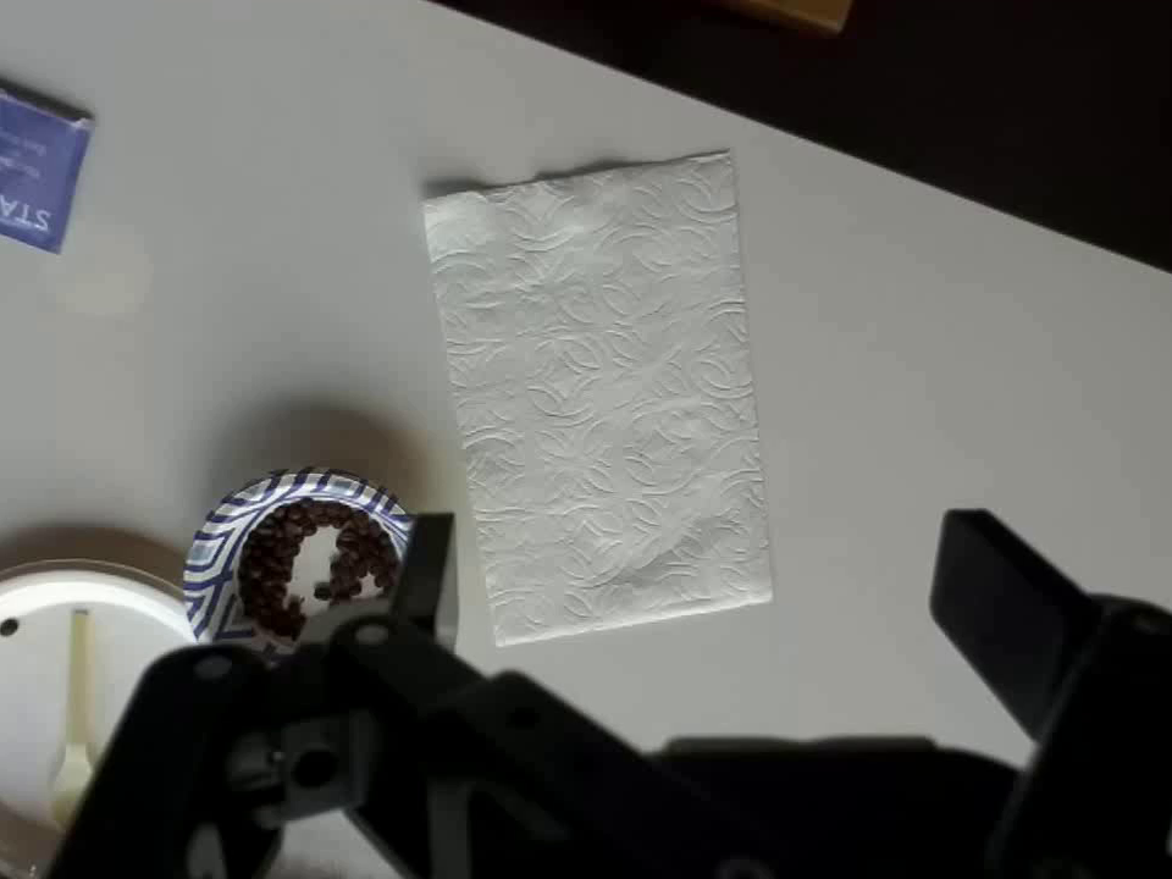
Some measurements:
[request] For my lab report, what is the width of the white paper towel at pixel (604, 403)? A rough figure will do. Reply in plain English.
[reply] 0.18 m wide.
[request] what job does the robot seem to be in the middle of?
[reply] maybe setting out or folding a paper napkin
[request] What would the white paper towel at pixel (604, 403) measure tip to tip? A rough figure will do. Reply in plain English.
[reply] That's around 0.28 m.
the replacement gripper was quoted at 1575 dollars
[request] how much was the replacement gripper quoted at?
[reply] it was quoted at 1575 dollars.
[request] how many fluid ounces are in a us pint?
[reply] there are 16 us fluid ounces in a us pint.
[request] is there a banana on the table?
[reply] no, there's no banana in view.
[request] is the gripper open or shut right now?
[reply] the gripper is open, with its jaws spread wide apart.
